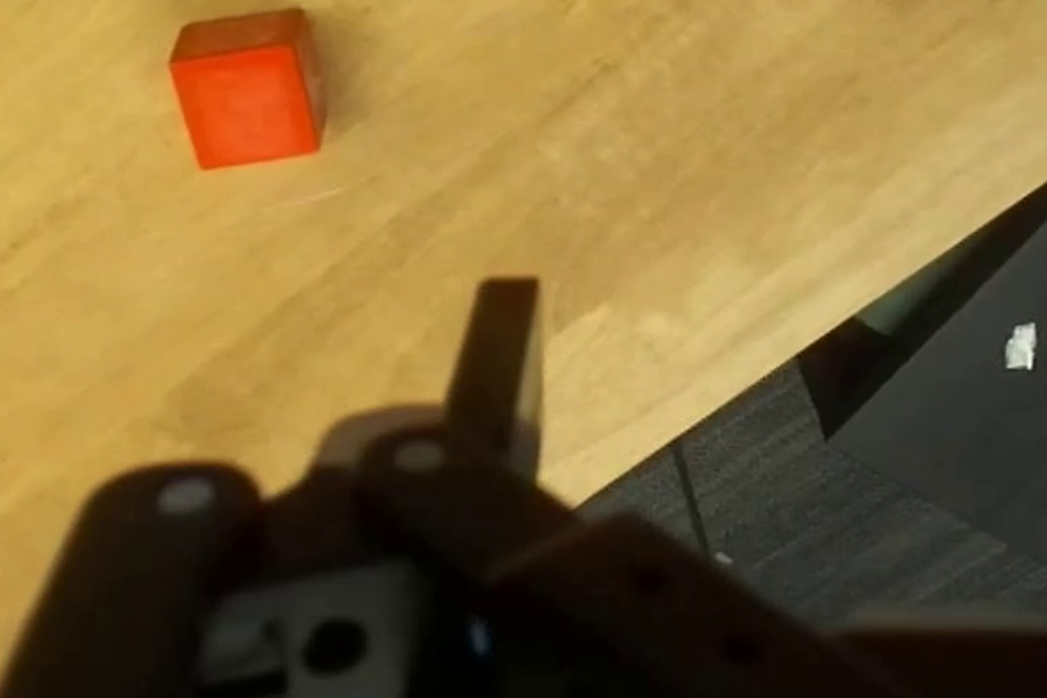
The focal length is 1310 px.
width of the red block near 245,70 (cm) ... 4.0
